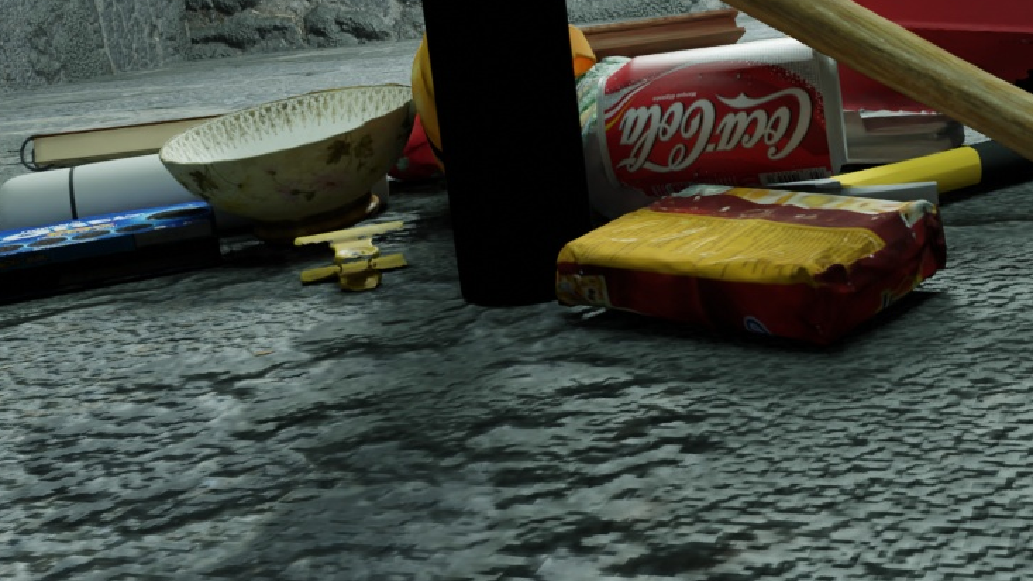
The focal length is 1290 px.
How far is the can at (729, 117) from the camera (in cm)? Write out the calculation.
Edges: (584, 140), (843, 109)
True size ≈ 11.6 cm
Apparent size = sqrt((843 - 584)^2 + (140 - 109)^2) = 261 px
Distance from the camera = focal length * true size / apparent size = 1290 * 11.6 / 261 = 57.3 cm
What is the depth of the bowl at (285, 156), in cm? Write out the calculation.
Edges: (160, 161), (413, 106)
True size ≈ 14.6 cm
Apparent size = sqrt((413 - 160)^2 + (161 - 106)^2) = 259 px
Distance from the camera = focal length * true size / apparent size = 1290 * 14.6 / 259 = 72.7 cm
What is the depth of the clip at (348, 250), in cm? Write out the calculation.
Edges: (300, 279), (406, 261)
True size ≈ 5.1 cm
Apparent size = sqrt((406 - 300)^2 + (279 - 261)^2) = 108 px
Distance from the camera = focal length * true size / apparent size = 1290 * 5.1 / 108 = 60.9 cm
